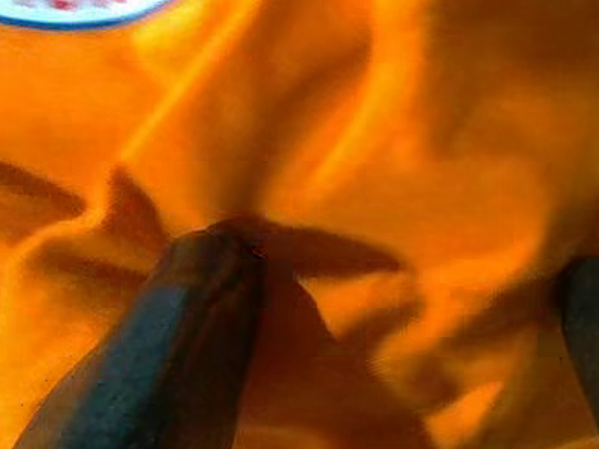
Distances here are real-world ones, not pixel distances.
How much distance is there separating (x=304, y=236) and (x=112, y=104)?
0.110ft

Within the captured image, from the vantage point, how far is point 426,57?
0.263ft

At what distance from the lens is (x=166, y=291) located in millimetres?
78

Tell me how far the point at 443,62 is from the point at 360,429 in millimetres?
63

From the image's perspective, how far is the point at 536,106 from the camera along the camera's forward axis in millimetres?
85

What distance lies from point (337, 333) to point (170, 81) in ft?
0.15

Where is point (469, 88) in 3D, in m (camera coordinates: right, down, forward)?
(0.023, -0.019, 0.083)

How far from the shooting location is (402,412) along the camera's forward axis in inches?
4.14

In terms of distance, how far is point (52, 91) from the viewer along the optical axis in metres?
0.09

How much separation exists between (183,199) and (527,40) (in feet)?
0.18

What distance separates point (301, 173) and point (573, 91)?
4.1 cm

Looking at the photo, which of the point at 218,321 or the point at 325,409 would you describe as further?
the point at 325,409

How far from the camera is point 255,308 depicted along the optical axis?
0.306 ft

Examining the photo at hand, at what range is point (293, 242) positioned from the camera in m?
0.10

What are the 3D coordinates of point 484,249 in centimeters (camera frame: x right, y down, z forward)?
(2.8, 0.4, 9.0)

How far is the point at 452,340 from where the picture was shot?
0.10m

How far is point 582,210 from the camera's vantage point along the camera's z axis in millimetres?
88

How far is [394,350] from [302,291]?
0.02 meters

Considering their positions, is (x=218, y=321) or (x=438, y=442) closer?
(x=218, y=321)

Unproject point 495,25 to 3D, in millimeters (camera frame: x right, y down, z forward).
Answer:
(26, -26, 80)

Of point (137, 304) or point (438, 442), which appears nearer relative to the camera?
point (137, 304)
